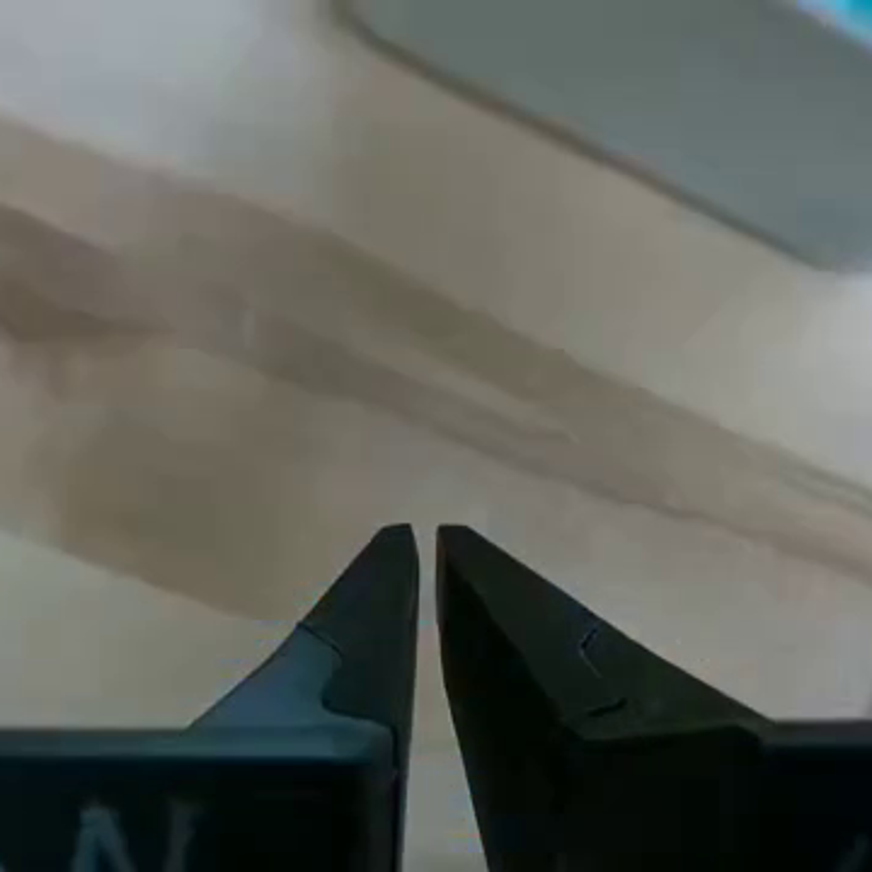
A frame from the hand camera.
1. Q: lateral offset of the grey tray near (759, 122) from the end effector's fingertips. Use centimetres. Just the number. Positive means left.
-4
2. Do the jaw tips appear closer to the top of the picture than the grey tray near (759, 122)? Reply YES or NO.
NO
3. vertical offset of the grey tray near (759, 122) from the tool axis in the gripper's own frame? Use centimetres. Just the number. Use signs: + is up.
6
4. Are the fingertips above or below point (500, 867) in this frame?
above
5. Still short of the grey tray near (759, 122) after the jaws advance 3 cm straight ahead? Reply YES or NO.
NO
